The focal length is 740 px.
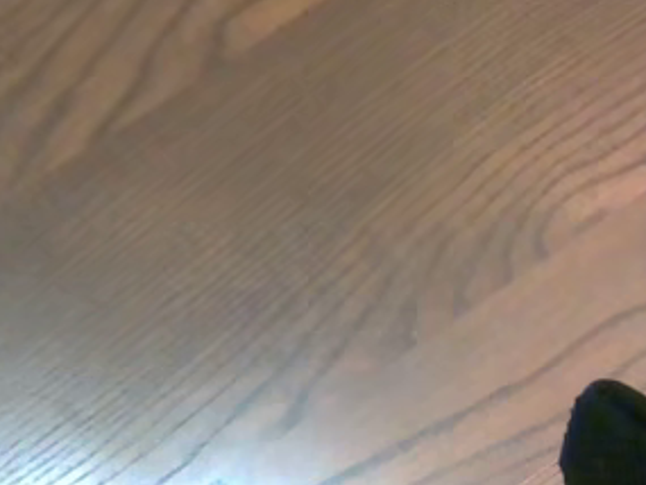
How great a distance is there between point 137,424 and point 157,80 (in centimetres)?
17.6

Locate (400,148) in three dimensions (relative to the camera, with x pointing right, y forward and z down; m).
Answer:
(0.038, 0.399, -0.049)

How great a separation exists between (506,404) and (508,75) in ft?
0.57

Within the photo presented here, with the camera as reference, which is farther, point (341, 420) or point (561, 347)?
point (561, 347)

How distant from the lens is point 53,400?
1.175 ft

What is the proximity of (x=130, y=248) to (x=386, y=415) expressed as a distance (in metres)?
0.16

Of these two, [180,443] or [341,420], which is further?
[341,420]

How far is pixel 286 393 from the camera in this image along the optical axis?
39.3 cm

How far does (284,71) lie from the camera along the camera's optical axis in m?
0.38

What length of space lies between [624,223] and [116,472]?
301mm

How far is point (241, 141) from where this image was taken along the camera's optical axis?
0.37 metres

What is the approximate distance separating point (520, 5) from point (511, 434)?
0.23m

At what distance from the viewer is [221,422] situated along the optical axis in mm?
384

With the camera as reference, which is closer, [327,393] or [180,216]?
[180,216]

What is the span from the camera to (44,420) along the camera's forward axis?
0.36 meters

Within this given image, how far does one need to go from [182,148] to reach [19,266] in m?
0.10

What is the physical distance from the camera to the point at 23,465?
357 mm

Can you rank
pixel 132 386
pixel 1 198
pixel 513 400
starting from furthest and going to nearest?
pixel 513 400, pixel 132 386, pixel 1 198

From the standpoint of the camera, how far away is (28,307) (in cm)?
35.0

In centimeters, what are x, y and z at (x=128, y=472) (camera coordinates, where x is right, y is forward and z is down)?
(-10.0, 37.3, 11.8)

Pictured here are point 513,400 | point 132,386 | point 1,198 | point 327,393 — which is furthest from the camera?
point 513,400

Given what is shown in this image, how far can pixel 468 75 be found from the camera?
40.6 cm

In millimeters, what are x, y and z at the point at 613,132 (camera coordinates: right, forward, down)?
(151, 433, -60)
